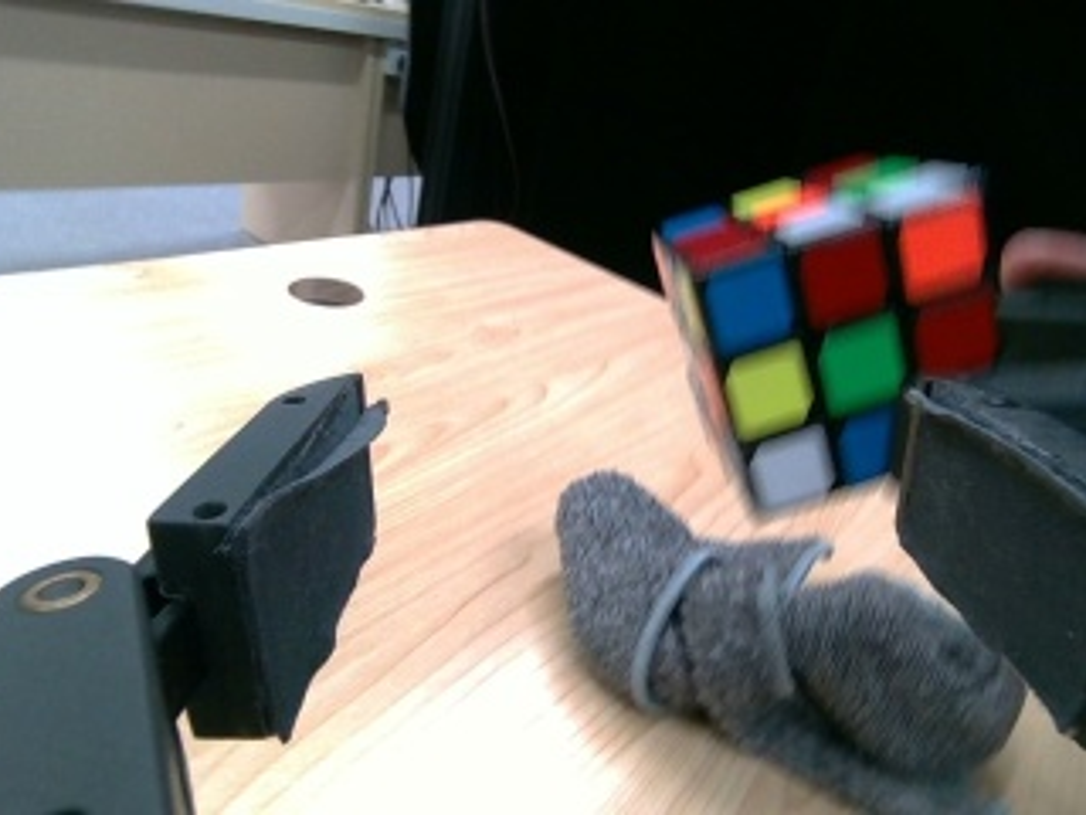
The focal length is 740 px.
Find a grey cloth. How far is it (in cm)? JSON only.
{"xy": [836, 670], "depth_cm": 23.0}
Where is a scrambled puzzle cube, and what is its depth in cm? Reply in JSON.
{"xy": [826, 283], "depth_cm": 17.8}
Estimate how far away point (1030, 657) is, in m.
0.078
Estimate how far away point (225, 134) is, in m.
1.580
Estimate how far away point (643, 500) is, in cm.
27.7
